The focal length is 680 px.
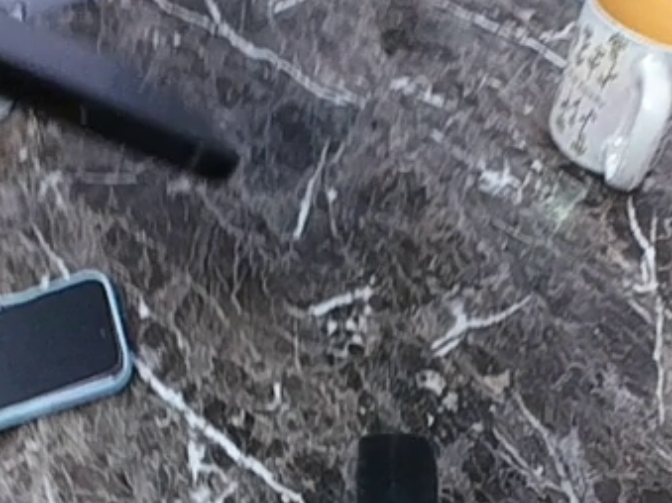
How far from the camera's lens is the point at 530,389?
0.352 m

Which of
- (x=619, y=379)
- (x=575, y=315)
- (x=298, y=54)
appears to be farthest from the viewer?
(x=298, y=54)

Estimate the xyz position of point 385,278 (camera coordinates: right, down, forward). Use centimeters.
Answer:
(2.9, 1.6, 39.5)

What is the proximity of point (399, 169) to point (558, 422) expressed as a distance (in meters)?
0.198

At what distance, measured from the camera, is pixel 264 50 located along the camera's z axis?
53.1 centimetres

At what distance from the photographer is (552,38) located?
1.827 feet

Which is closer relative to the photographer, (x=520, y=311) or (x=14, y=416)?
(x=14, y=416)

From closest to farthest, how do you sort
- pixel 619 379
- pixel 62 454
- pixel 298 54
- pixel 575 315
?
1. pixel 62 454
2. pixel 619 379
3. pixel 575 315
4. pixel 298 54

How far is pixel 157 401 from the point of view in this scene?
34.6cm

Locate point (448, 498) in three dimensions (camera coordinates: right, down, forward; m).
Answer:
(0.055, 0.121, 0.315)

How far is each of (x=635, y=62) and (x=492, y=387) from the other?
21.1cm

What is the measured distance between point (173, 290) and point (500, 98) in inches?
11.15

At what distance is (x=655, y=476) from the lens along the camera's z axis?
1.047 ft

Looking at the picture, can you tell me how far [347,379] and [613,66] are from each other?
9.69 inches

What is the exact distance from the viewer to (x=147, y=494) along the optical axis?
31.4 cm

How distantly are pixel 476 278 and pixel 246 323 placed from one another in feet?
0.449

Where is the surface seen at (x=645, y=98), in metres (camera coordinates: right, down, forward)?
(0.174, -0.092, 0.355)

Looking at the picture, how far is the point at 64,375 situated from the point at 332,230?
7.08 inches

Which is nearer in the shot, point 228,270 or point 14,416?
point 14,416

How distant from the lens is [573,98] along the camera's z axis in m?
0.426

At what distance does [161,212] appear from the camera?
1.395ft

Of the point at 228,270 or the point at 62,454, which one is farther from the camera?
the point at 228,270

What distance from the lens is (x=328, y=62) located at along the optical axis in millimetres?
521
